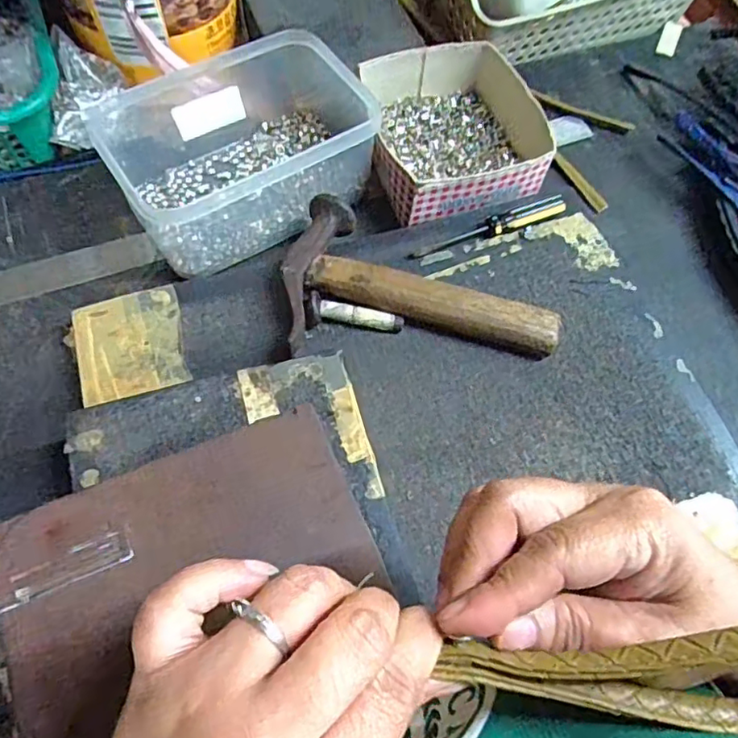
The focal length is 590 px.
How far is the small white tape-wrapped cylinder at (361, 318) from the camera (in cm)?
41.8
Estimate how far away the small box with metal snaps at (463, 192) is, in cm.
49.4
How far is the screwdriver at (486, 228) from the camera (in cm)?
45.7
